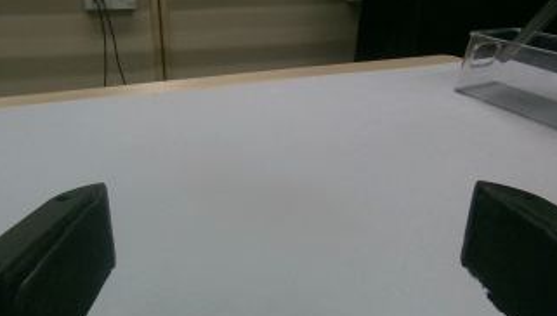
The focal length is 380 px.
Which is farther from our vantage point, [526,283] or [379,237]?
[379,237]

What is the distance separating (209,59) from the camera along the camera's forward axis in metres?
1.611

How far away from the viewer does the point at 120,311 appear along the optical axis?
0.579 feet

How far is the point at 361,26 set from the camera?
1.482m

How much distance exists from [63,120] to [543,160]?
1.472 ft

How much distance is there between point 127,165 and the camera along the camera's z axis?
0.290 meters

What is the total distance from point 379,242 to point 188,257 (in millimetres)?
118

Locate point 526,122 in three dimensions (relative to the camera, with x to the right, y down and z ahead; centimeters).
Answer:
(27.2, -3.9, 43.6)

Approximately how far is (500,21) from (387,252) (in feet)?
4.240

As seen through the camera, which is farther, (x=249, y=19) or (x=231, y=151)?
(x=249, y=19)

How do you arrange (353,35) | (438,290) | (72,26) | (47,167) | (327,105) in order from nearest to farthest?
(438,290)
(47,167)
(327,105)
(72,26)
(353,35)

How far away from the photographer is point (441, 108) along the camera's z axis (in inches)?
17.79

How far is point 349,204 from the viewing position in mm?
273

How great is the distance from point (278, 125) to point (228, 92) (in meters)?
0.100

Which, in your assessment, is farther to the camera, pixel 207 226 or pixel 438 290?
pixel 207 226

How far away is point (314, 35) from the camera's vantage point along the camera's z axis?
6.021 ft

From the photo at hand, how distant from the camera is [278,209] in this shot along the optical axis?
0.260 metres

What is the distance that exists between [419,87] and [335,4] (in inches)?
56.97

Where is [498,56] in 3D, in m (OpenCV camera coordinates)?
(0.252, -0.116, 0.456)

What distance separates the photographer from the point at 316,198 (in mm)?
275

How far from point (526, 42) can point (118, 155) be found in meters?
0.511

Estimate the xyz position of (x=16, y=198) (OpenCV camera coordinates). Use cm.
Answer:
(-18.0, 2.8, 24.3)

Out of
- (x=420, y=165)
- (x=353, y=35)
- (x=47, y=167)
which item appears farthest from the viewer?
(x=353, y=35)
